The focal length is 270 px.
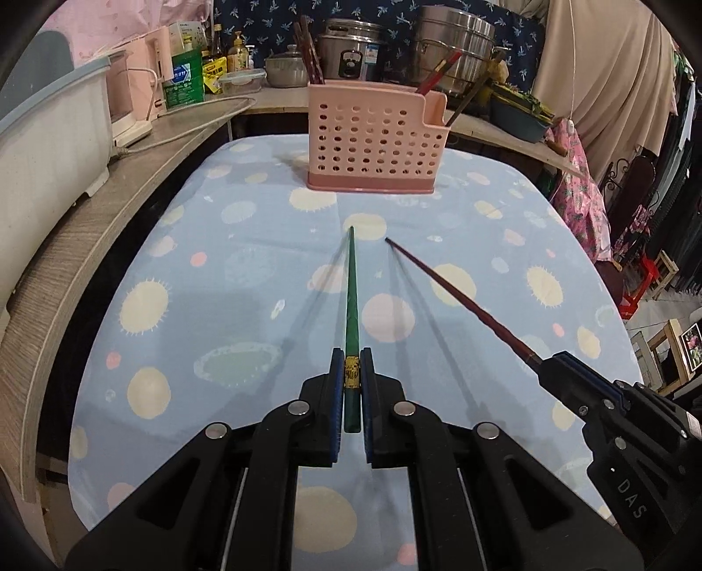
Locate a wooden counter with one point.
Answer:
(109, 211)

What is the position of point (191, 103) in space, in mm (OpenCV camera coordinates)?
(-433, -489, 511)

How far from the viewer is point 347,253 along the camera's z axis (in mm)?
277

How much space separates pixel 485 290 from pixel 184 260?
325mm

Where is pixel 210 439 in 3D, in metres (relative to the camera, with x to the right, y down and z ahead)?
(-0.042, 0.045, 0.062)

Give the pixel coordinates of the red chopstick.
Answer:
(456, 296)

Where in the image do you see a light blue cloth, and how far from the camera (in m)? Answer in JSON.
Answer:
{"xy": [219, 272], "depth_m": 0.246}

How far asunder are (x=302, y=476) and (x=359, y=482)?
0.127ft

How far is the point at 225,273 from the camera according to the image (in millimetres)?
246

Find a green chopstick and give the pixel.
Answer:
(352,302)

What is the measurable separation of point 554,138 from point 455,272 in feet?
3.70

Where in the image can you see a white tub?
(48,140)

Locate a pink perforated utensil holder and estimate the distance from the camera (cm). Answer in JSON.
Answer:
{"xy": [373, 136], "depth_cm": 29.5}

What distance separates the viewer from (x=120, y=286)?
221mm

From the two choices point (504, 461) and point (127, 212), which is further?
point (127, 212)

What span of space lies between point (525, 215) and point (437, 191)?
0.16 m

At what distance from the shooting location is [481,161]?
50.0 cm

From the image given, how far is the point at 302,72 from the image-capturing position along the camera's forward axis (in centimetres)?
65.5

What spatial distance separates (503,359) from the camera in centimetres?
21.3

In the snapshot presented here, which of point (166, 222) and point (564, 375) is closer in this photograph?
point (564, 375)

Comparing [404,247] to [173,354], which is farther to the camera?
[404,247]

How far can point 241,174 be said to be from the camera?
0.37 metres

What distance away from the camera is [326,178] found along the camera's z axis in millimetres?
342
